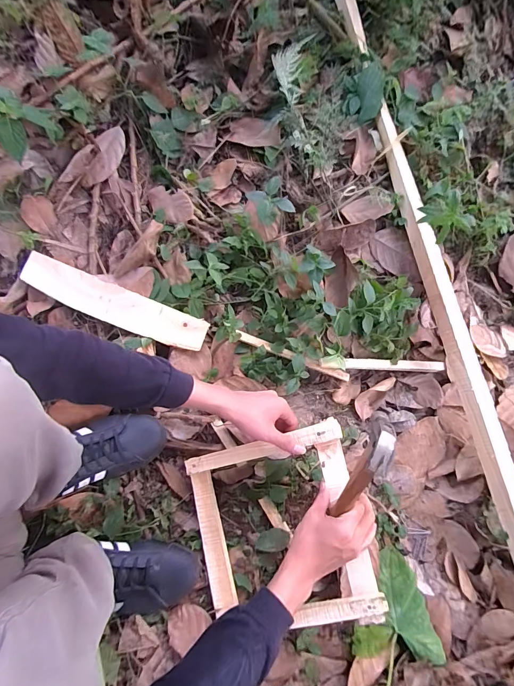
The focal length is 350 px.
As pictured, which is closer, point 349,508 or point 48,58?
point 349,508

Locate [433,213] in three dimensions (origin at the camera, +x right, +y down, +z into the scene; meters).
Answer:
(0.298, -0.217, 0.598)

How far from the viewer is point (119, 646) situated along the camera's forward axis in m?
0.50

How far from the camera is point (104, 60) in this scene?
0.71m

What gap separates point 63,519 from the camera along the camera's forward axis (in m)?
0.55

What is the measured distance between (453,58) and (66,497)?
1.11m

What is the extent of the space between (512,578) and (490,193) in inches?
26.75

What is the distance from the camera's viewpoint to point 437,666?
50.8 centimetres

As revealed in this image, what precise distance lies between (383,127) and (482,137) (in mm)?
210

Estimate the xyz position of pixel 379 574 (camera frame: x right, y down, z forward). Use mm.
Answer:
(203, 385, 573)

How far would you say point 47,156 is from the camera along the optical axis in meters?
0.69

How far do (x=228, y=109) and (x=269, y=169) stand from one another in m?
0.16

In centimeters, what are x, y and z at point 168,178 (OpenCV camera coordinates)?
(-17.6, -32.7, 71.4)

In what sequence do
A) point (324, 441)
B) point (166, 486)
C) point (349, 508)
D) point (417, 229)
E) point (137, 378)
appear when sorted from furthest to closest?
point (417, 229) > point (166, 486) > point (324, 441) > point (349, 508) > point (137, 378)

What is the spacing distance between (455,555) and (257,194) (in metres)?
0.71

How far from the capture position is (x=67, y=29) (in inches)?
28.71

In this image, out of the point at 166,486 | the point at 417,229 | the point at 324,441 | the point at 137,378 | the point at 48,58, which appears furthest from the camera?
the point at 48,58

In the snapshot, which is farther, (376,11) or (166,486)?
(376,11)

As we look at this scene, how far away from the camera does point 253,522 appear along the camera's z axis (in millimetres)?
591

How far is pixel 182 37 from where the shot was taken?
31.46 inches

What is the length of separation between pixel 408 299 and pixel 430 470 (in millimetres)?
309

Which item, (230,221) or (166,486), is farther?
(230,221)

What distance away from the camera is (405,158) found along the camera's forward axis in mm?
683
